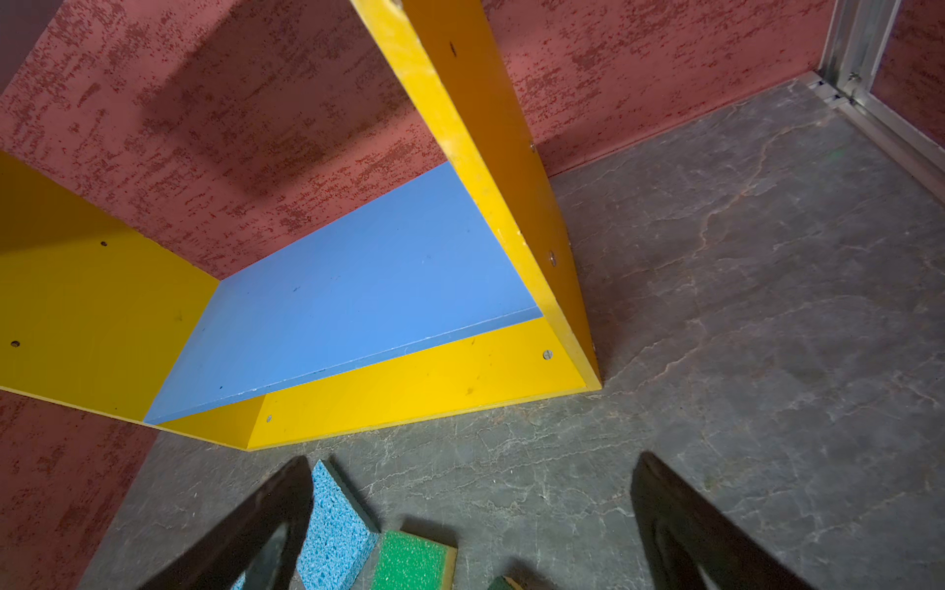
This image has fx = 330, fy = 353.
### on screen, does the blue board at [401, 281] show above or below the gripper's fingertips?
In the image, the blue board at [401, 281] is above the gripper's fingertips.

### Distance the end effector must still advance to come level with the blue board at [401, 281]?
Only counting the approach direction, the blue board at [401, 281] is forward of the fingertip plane by 7.6 inches.

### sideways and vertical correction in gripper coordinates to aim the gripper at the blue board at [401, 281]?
To line the gripper up with the blue board at [401, 281] in its own frame, it should move 2.0 inches to the left and 1.4 inches down.

